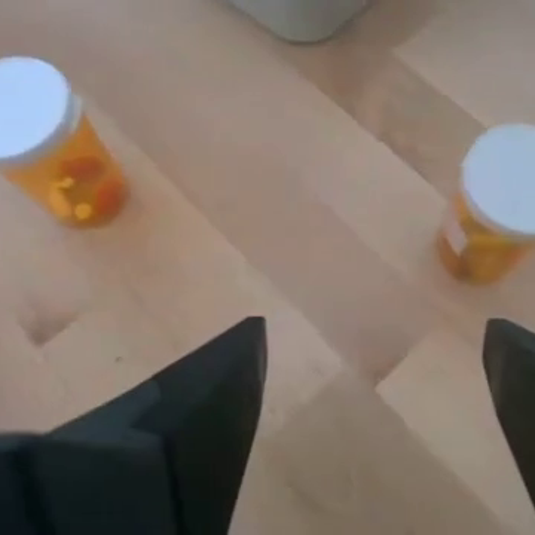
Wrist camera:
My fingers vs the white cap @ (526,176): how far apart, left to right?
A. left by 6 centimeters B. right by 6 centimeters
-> B. right by 6 centimeters
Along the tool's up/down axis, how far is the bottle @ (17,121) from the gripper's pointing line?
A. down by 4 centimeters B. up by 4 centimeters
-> B. up by 4 centimeters
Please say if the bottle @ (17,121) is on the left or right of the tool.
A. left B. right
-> A. left
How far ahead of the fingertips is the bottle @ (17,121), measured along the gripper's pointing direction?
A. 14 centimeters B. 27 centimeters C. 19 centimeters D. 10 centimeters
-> D. 10 centimeters
